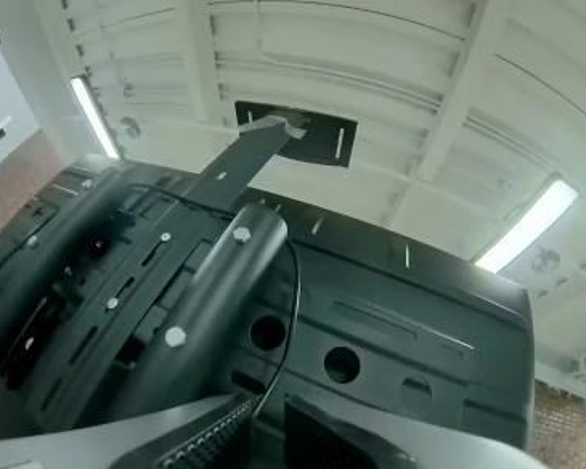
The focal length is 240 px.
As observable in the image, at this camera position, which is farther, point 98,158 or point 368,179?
point 368,179

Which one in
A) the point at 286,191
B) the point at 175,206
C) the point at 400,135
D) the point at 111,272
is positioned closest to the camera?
the point at 111,272

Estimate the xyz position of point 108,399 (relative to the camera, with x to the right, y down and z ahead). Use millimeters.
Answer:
(-156, 134, 139)

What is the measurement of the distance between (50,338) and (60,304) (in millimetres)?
38

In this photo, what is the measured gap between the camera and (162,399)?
0.108 metres

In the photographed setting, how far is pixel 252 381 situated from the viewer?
0.520ft

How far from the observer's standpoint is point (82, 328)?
0.165m

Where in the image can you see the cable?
(294, 305)

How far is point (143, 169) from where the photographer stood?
1.711ft

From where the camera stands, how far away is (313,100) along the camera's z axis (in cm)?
148.1

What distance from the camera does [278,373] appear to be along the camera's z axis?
155 mm

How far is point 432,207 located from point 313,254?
1466 millimetres

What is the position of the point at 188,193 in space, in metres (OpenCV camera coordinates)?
(-0.129, -0.054, 0.288)

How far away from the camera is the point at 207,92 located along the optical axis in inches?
60.12

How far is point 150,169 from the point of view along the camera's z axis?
52.3cm

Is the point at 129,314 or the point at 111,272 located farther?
the point at 111,272

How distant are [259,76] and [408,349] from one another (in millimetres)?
1737

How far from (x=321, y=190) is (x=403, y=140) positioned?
735 mm
